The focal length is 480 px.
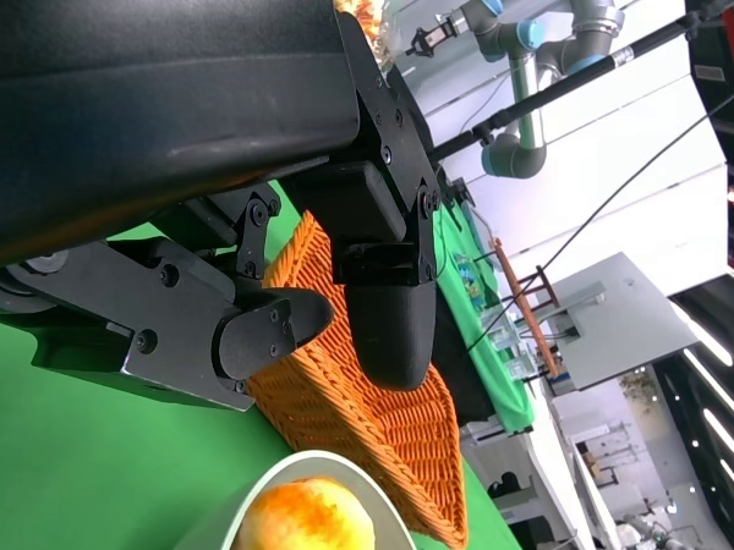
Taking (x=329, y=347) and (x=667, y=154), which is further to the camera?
(x=667, y=154)

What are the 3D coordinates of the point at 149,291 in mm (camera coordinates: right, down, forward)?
(-39, 3, 87)

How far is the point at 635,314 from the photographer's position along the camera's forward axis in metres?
1.432

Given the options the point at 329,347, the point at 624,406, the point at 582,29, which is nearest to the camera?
the point at 329,347

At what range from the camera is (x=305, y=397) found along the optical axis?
346mm

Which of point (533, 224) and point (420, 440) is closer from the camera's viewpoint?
point (420, 440)

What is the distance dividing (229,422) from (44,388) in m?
0.131

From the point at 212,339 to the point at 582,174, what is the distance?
6.855ft

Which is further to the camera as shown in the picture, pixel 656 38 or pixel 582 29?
pixel 582 29

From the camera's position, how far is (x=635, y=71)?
175.8 cm

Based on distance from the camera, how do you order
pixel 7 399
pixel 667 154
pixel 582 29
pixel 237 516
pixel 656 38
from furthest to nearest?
1. pixel 667 154
2. pixel 582 29
3. pixel 656 38
4. pixel 7 399
5. pixel 237 516

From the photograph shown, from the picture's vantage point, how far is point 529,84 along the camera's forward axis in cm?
132.7

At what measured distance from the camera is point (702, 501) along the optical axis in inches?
190.90

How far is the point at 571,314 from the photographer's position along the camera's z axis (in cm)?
158.9

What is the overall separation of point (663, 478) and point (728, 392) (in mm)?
1194

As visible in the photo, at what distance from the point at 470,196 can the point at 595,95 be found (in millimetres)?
604

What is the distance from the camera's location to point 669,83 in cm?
176.7

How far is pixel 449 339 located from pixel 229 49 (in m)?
0.981

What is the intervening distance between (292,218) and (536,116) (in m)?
1.067

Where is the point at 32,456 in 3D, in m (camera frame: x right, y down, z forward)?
(-0.155, 0.084, 0.220)

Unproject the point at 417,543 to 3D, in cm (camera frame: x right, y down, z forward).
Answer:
(5.3, 28.1, 49.6)

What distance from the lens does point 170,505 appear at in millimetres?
272

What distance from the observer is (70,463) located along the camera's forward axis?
234 mm
